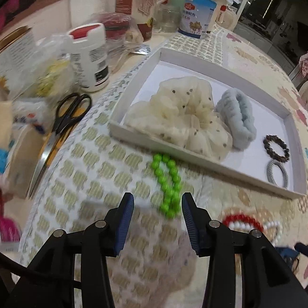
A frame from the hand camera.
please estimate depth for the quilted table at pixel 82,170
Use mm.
Depth: 153 mm.

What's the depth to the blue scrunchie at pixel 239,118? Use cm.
About 15.8 cm from the camera.

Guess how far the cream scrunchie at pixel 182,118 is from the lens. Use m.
Close to 0.160 m.

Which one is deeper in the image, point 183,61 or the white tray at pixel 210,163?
Point 183,61 lies farther out.

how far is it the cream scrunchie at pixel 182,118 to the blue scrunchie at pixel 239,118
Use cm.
About 7.6 cm.

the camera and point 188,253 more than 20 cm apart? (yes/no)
No.

